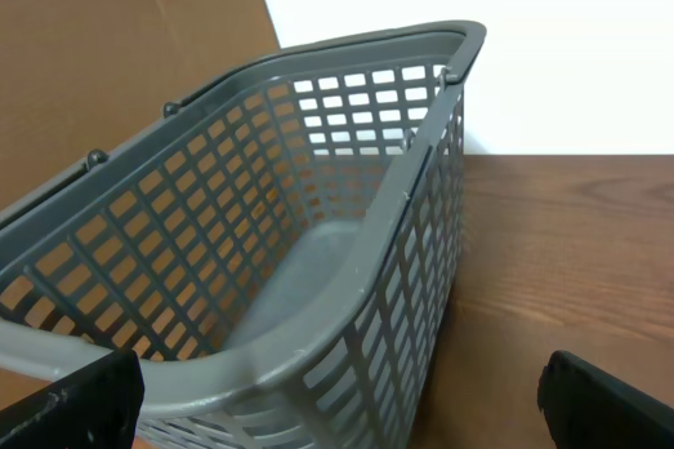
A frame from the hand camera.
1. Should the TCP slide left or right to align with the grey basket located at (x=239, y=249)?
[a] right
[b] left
b
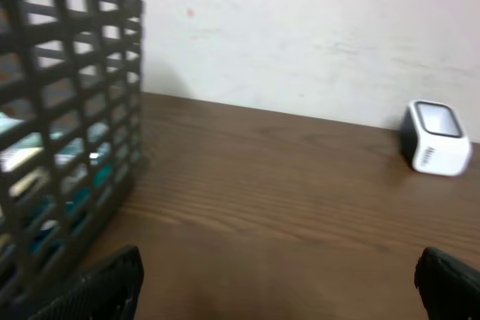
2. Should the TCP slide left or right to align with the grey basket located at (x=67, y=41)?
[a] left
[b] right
a
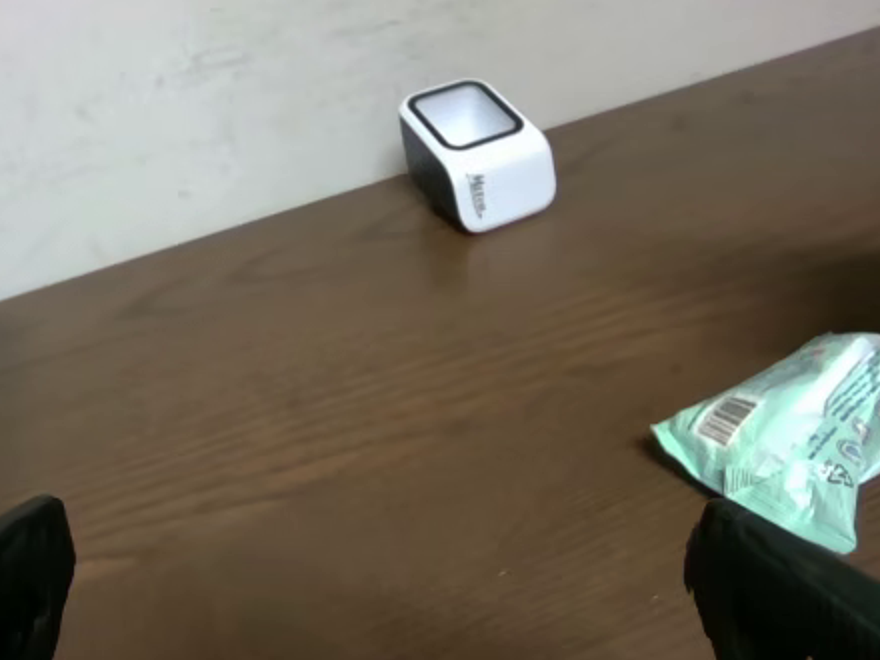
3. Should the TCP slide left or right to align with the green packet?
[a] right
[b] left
a
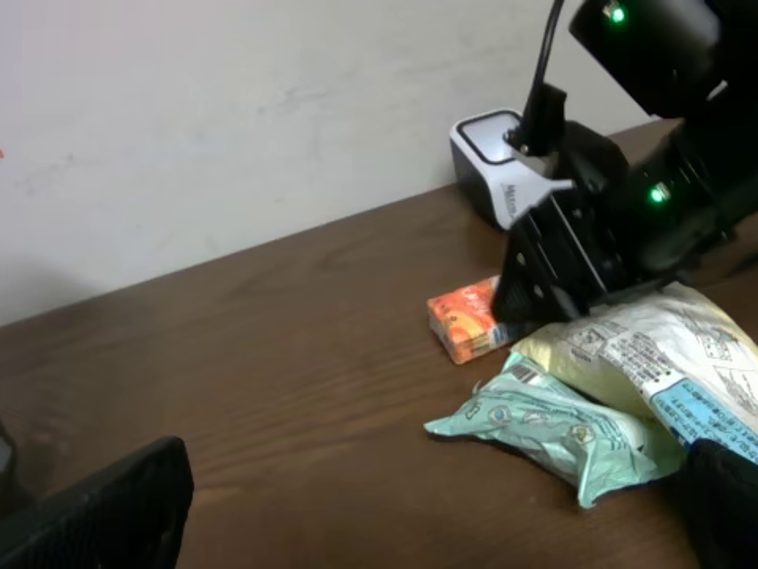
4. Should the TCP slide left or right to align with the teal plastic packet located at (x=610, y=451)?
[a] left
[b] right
b
